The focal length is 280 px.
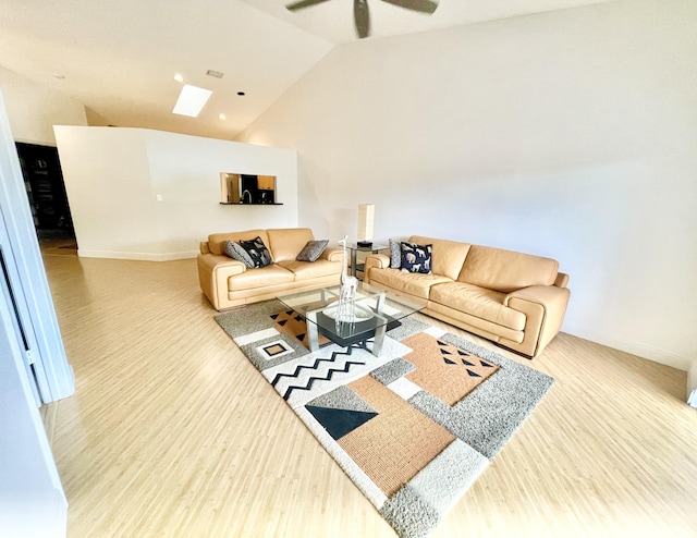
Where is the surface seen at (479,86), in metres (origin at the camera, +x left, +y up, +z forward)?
(-1.46, 2.03, 3.10)

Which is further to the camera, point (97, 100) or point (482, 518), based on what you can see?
point (97, 100)

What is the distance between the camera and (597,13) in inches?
91.4

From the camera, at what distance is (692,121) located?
2.07 m

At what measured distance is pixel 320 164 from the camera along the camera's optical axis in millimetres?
5367

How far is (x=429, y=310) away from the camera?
302 cm

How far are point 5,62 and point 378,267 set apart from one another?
23.1 feet

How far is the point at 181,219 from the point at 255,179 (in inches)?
66.9

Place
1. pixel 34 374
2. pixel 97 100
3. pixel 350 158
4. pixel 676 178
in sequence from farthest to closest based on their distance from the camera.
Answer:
pixel 97 100 → pixel 350 158 → pixel 676 178 → pixel 34 374

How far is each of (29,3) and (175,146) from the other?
2028mm

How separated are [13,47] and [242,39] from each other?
135 inches

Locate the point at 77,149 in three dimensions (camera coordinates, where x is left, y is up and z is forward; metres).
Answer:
(4.69, 2.07, 4.83)

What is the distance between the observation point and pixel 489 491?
1.29 meters

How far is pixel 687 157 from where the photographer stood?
6.95ft

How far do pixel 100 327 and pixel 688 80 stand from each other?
5.26 meters

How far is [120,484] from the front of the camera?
1264mm

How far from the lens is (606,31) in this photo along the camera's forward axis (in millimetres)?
2303

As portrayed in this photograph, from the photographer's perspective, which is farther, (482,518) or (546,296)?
(546,296)

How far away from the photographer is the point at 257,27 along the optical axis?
13.2 ft

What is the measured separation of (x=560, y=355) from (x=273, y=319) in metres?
2.69

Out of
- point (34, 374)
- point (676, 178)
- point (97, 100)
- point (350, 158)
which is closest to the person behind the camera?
point (34, 374)

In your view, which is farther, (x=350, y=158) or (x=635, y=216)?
(x=350, y=158)

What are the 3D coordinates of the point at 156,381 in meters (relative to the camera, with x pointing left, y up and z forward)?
(1.33, -0.78, 1.93)
